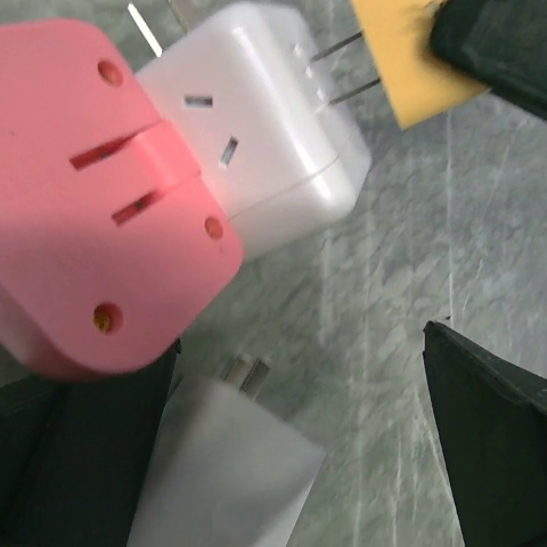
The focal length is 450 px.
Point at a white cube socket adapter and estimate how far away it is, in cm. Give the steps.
Position in the image: (282, 154)
Endpoints: (204, 21), (327, 225)
Size in the image = √((327 - 204)² + (225 - 21)²) = 238 px
Actual size ≈ 5.6 cm
Depth = focal length × actual size / size in the image = 450 × 5.6 / 238 = 10.6 cm
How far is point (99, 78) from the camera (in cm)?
9.1
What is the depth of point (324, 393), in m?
0.201
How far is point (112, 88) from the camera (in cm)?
9.3
